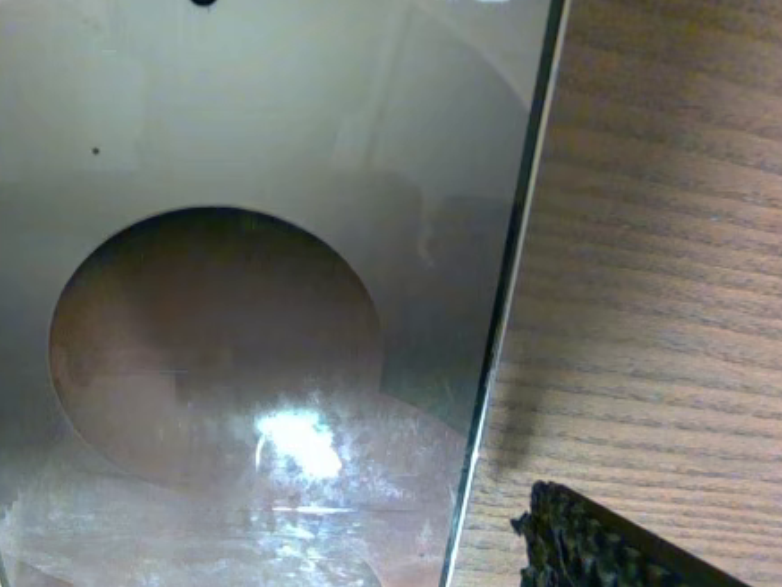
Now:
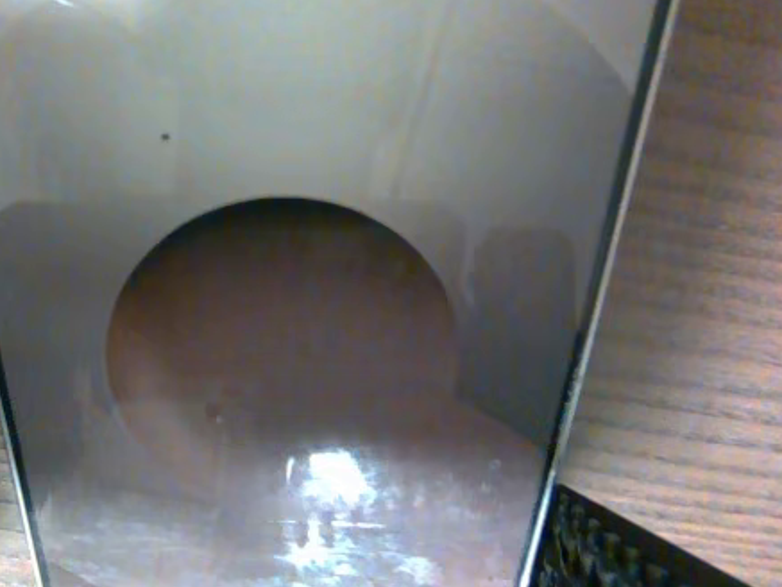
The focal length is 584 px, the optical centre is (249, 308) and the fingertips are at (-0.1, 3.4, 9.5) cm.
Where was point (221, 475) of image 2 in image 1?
[166, 468]
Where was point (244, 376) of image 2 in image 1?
[185, 374]
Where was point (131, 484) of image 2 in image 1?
[80, 478]
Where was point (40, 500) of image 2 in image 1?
out of view
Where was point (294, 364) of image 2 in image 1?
[232, 361]
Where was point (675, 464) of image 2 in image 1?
[592, 443]
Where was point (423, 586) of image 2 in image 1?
[360, 564]
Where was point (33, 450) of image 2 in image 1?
out of view
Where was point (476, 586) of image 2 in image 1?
[409, 562]
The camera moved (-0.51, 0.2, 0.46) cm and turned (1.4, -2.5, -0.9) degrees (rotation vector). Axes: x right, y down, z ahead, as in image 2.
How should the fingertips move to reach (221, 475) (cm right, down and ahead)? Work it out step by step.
Same point in image 1: (166, 468)
Lens distortion: small
Without the rotation = (166, 468) rotated by (-1.4, 2.5, 0.9) degrees = (189, 481)
Shift in x = 189 - 221 = -32 px
Pixels from centre = 189 - 249 = -60 px
Depth = (focal length * move right - pixels from centre * move ahead) / shift = (584 * (-0.51) - (-60) * 0.46) / (-32) = (-297.84 - (-27.6)) / (-32) = -270.24 / (-32) = 8.4 cm
Right of the camera = (x - centre x) * depth / focal length = (221 - 249) * 8.4 / 584 = -0.4 cm
Down from the camera = (y - centre y) * depth / focal length = (475 - 308) * 8.4 / 584 = 2.4 cm
Offset = (right, down, depth) - fingertips = (-0.4, 2.4, 8.4) - (-0.1, 3.4, 9.5) = (-0.3, -1.0, -1.1) cm
Is that point where the fingertips would close? maybe
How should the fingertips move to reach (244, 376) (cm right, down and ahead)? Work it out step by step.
Same point in image 1: (185, 374)
Lens distortion: small
Without the rotation = (185, 374) rotated by (-1.4, 2.5, 0.9) degrees = (209, 387)
Shift in x = 209 - 244 = -35 px
Pixels from centre = 209 - 249 = -40 px
Depth = (focal length * move right - pixels from centre * move ahead) / shift = (584 * (-0.51) - (-40) * 0.46) / (-35) = (-297.84 - (-18.4)) / (-35) = -279.44 / (-35) = 8.0 cm
Right of the camera = (x - centre x) * depth / focal length = (244 - 249) * 8.0 / 584 = -0.1 cm
Down from the camera = (y - centre y) * depth / focal length = (376 - 308) * 8.0 / 584 = 0.9 cm
Offset = (right, down, depth) - fingertips = (-0.1, 0.9, 8.0) - (-0.1, 3.4, 9.5) = (0.0, -2.5, -1.5) cm
Is that point where the fingertips would close? no
